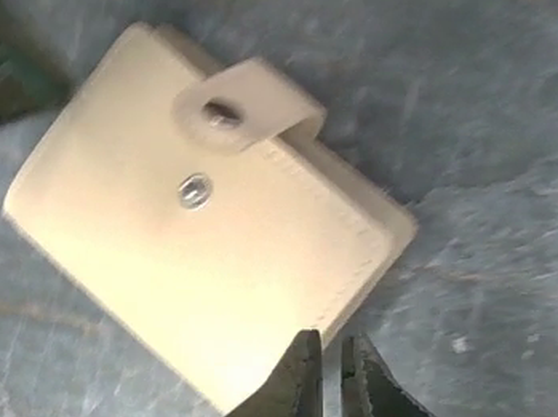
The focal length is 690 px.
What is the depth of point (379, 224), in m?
0.18
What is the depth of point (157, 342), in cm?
19.9
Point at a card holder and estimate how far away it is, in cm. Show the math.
Position in the image: (216, 227)
Edges: (116, 317), (306, 94)
Size in the image = sqrt((306 - 116)^2 + (317 - 94)^2) = 293 px
Physical size ≈ 8.4 cm
Depth = focal length * physical size / size in the image = 690 * 8.4 / 293 = 19.8 cm
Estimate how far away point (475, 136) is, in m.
0.20
